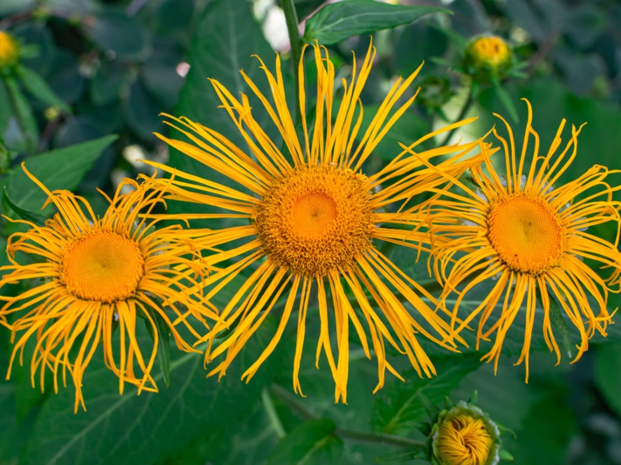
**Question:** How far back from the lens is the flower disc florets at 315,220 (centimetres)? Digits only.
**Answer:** 22.9

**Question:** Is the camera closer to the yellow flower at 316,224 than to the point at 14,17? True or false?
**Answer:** true

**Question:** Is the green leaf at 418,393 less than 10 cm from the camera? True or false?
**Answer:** false

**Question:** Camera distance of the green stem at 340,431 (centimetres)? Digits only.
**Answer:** 26.7

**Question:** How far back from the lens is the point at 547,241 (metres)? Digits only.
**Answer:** 0.223

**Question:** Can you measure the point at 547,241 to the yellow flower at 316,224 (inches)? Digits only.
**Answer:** 2.5

